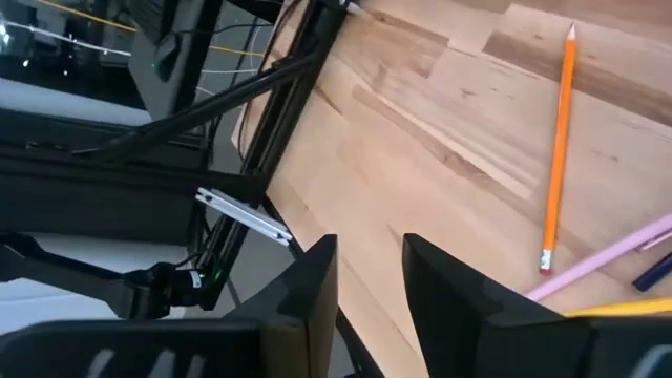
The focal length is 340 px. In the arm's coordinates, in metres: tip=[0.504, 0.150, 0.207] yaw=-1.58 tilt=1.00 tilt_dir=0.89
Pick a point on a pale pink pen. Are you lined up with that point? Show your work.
Pale pink pen: pixel (645, 237)
Going straight down, the gripper lands at: (582, 251)
Gap right in the image ≈ 0.035 m
Gap up in the image ≈ 0.008 m
Image right, in the arm's axes = (cos(yaw), sin(yaw)) = (cos(-1.58), sin(-1.58)) = (-0.009, -1.000)
Image up, in the arm's axes = (-sin(yaw), cos(yaw)) = (1.000, -0.009)
Move = gap right × image right + gap up × image up = 0.035 × (-0.009, -1.000) + 0.008 × (1.000, -0.009) = (0.008, -0.035) m
Target = tip + move = (0.504, 0.150) + (0.008, -0.035) = (0.512, 0.115) m
Distance to move = √(0.008² + (-0.035)²) = 0.036 m
Lined up (within 0.02 m)? 0.036 ≥ 0.02, so no
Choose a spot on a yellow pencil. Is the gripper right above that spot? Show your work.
Yellow pencil: pixel (570, 43)
Going straight down, the gripper lands at: (582, 251)
Gap right in the image ≈ 0.012 m (measured parallel to the ground, though from here the point appears left of the landing spot)
Gap up in the image ≈ 0.154 m
Image right, in the arm's axes = (cos(yaw), sin(yaw)) = (cos(-1.58), sin(-1.58)) = (-0.009, -1.000)
Image up, in the arm's axes = (-sin(yaw), cos(yaw)) = (1.000, -0.009)
Move = gap right × image right + gap up × image up = 0.012 × (-0.009, -1.000) + 0.154 × (1.000, -0.009) = (0.154, -0.013) m
Target = tip + move = (0.504, 0.150) + (0.154, -0.013) = (0.658, 0.137) m
Distance to move = √(0.154² + (-0.013)²) = 0.155 m
Lined up (within 0.02 m)? 0.155 ≥ 0.02, so no
